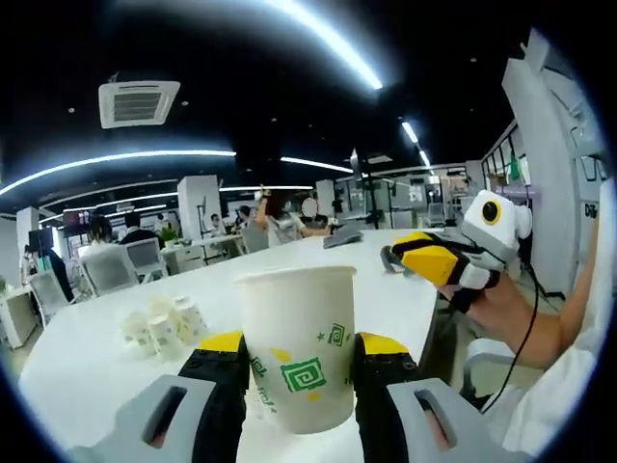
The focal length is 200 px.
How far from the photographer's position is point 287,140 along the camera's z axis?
3757 millimetres

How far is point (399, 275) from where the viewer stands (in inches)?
24.59

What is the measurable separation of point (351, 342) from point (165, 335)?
0.362 metres

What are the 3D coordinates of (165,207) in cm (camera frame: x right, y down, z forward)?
(-392.0, -91.8, 466.0)

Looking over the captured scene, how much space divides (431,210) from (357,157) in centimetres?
359.9

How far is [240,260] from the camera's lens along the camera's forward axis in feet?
3.948

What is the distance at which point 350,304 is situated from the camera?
0.105 m

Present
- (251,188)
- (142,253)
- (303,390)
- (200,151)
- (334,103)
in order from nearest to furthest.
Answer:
(303,390)
(142,253)
(334,103)
(200,151)
(251,188)

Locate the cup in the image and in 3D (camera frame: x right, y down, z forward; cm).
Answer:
(297,347), at (-0.4, 5.1, 8.8)

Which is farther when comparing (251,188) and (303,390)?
(251,188)

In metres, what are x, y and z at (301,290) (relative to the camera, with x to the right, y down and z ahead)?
(-0.002, 0.023, 0.093)

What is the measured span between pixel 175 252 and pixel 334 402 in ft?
9.019

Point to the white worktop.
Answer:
[87,357]

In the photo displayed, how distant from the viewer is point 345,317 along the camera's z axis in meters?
0.100

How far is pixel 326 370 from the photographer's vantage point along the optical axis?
0.287ft

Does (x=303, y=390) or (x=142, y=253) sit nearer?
(x=303, y=390)

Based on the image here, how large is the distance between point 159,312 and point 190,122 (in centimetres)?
309.5

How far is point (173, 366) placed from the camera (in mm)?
272

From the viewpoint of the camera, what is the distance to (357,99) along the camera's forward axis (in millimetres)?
2513
